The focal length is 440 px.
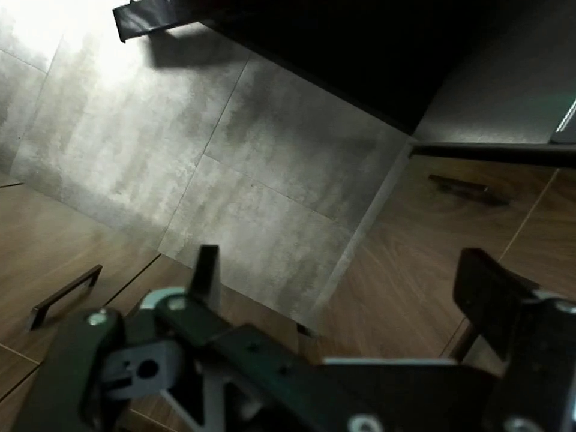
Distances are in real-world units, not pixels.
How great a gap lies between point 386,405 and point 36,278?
770 millimetres

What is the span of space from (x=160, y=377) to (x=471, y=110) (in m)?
0.780

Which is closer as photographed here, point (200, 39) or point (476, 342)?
point (476, 342)

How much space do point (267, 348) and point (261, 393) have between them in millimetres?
12

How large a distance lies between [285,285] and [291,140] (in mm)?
397

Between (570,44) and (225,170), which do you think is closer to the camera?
(570,44)

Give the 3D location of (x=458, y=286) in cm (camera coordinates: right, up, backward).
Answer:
(6.1, -2.6, -16.5)

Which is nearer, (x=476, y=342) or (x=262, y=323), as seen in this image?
(x=476, y=342)

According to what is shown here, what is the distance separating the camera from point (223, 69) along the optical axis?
3.661 ft

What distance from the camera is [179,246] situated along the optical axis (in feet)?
3.939

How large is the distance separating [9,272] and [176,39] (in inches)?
27.65

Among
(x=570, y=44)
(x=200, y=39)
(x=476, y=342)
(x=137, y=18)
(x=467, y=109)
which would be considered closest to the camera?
(x=476, y=342)

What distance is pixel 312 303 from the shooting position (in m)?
1.231

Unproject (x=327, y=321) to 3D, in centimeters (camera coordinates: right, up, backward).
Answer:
(9.1, -24.8, -104.4)

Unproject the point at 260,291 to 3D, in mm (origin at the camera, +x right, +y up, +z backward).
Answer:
(-79, -212, -1223)

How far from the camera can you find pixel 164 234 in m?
1.196

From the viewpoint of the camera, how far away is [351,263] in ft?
3.607

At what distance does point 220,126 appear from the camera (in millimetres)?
1144

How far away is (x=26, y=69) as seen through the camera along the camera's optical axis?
3.651ft

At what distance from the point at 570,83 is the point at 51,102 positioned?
3.717 feet

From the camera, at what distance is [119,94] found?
3.697 ft

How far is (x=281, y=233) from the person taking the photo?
47.14 inches

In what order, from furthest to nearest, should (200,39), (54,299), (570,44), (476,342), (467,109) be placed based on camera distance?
(200,39)
(467,109)
(54,299)
(570,44)
(476,342)
